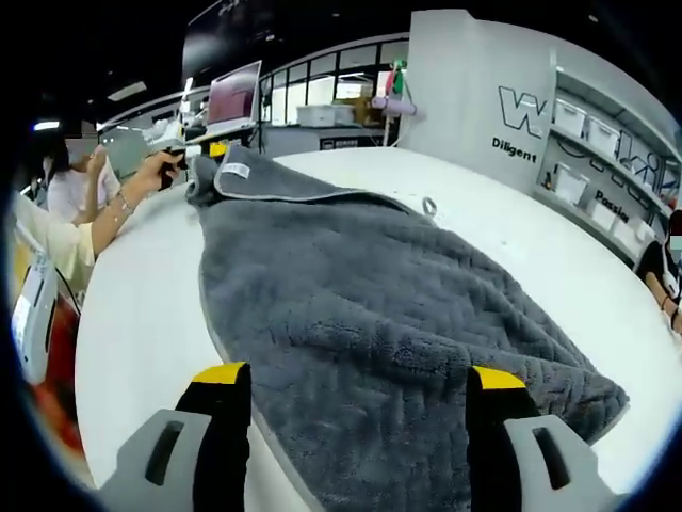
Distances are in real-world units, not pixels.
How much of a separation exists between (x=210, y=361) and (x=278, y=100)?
6827 mm

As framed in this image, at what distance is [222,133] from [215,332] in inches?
26.50

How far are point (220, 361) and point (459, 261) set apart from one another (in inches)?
10.03

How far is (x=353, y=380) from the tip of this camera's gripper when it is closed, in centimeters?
2.3

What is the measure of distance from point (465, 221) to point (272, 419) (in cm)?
39.2

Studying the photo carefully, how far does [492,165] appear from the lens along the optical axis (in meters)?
1.953

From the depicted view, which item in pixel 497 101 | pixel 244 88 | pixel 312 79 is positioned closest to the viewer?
pixel 244 88

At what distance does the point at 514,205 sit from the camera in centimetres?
50.7

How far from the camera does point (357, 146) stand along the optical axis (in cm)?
228.6

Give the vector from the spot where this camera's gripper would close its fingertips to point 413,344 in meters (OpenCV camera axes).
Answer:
(0.029, -0.004, 0.012)

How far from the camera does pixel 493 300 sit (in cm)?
19.0

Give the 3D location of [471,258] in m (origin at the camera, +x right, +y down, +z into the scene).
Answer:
(0.137, -0.009, 0.237)

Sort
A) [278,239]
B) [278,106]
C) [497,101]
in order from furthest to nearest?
[278,106], [497,101], [278,239]

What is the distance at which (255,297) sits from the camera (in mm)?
176

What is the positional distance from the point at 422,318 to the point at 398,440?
10.0cm

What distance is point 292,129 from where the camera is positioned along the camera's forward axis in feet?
6.967

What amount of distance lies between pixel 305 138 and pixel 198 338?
94.11 inches

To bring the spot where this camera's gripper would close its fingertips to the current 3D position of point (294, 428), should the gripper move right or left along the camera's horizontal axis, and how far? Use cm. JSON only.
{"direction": "left", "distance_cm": 4.6}

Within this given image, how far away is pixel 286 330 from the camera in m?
0.155

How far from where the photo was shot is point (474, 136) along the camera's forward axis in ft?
6.265

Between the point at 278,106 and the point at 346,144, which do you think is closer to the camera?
the point at 346,144

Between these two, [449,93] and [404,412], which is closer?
[404,412]

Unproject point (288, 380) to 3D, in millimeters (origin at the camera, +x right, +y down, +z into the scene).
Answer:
(-42, 74, 129)

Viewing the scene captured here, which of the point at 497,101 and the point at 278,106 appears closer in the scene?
the point at 497,101

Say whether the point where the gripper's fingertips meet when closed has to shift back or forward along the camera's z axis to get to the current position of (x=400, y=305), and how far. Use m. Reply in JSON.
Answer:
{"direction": "forward", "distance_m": 0.060}

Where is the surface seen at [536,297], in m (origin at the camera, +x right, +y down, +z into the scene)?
(0.230, 0.039, 0.213)

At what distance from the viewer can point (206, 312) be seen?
0.544 ft
